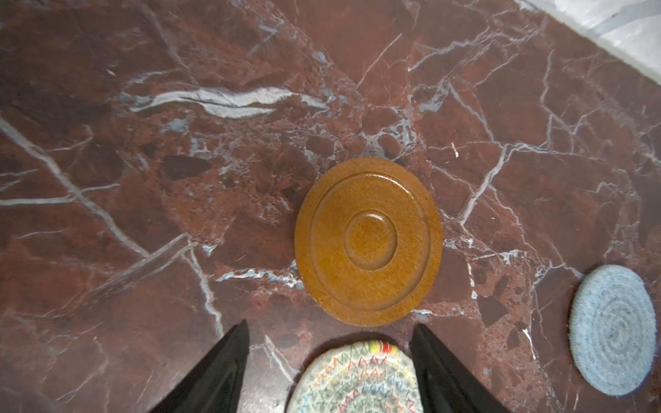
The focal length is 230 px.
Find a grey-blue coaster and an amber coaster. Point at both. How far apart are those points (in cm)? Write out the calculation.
Grey-blue coaster: pixel (604, 306), depth ≈ 21.1 cm
Amber coaster: pixel (368, 241), depth ≈ 16.5 cm
Difference in the image plane ≈ 23.1 cm
Depth difference = 21.1 − 16.5 = 4.6 cm
Total distance = √(difference in the image plane² + depth difference²) = √(23.1² + 4.6²) = 23.6 cm
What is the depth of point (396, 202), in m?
0.169
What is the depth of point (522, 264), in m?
0.201
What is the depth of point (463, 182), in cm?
19.3
